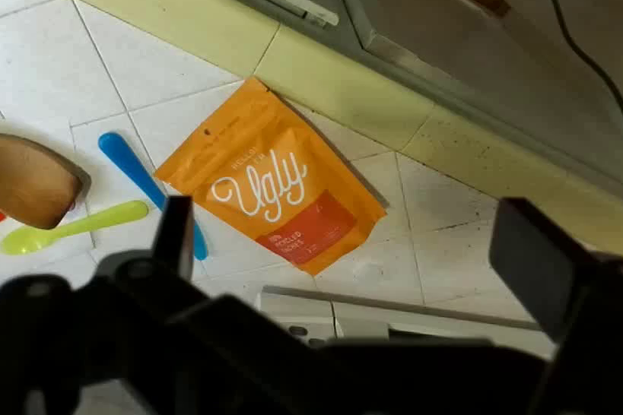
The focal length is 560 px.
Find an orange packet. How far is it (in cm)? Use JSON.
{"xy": [256, 167], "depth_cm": 49.1}
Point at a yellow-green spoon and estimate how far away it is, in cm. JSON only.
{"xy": [27, 239], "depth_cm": 56.0}
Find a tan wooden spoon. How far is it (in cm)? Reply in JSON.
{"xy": [27, 180], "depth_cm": 50.5}
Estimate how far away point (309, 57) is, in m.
0.45
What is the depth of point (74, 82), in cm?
47.1
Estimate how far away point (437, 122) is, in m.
0.48
